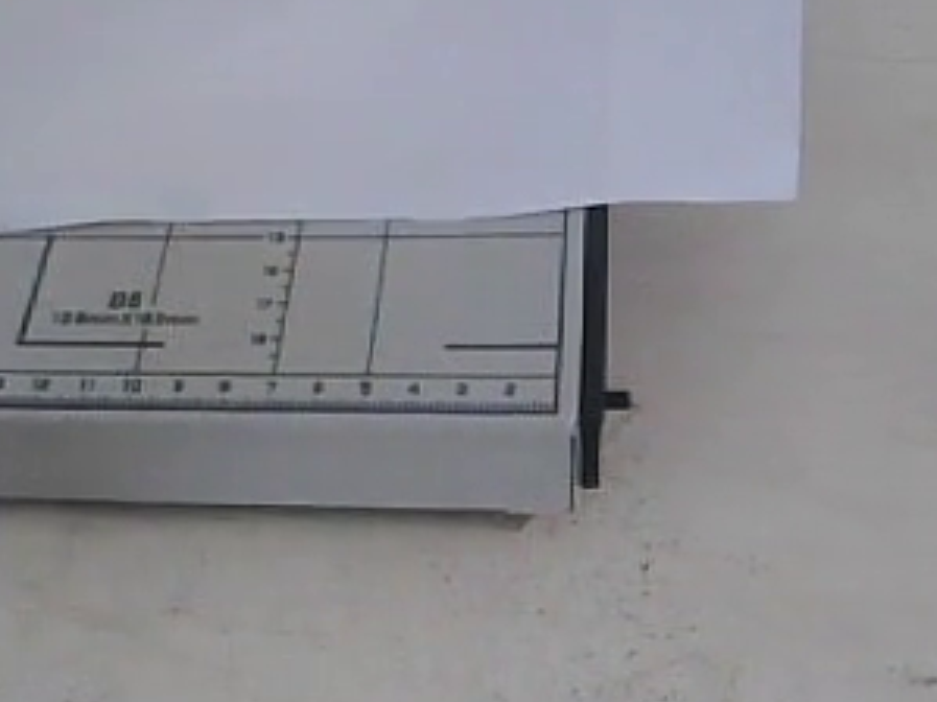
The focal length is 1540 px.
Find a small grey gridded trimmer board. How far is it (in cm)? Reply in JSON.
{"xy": [355, 365], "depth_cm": 32.5}
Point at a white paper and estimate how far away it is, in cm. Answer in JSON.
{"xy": [528, 64], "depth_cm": 36.9}
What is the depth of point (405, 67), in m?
0.373
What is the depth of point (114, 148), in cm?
36.8
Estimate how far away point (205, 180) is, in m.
0.360
